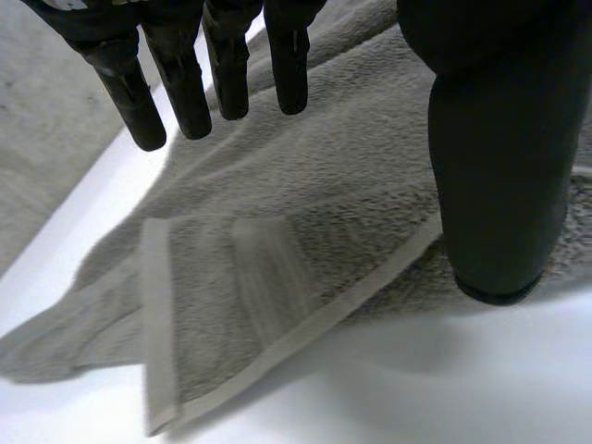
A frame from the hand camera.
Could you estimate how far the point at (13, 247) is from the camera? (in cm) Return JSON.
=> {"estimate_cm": 57.5}
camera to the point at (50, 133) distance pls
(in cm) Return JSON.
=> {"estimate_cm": 62.0}
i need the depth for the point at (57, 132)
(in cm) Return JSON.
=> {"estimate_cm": 62.9}
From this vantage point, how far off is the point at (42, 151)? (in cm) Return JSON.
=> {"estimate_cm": 61.0}
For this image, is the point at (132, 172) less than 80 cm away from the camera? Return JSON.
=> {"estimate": true}
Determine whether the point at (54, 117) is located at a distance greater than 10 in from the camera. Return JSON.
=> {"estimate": true}
